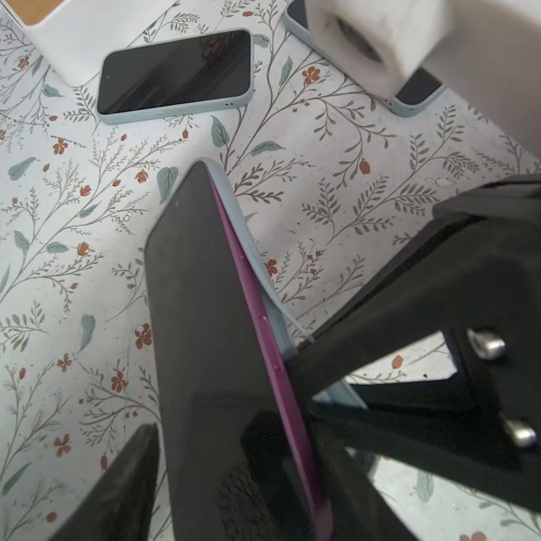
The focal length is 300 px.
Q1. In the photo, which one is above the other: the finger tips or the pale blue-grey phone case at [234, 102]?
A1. the pale blue-grey phone case at [234, 102]

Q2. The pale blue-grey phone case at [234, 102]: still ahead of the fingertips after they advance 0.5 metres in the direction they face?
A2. no

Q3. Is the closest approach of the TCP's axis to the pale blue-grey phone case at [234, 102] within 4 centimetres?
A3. no

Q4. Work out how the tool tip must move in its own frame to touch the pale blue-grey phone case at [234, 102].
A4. left 0.001 metres; up 0.089 metres; forward 0.228 metres

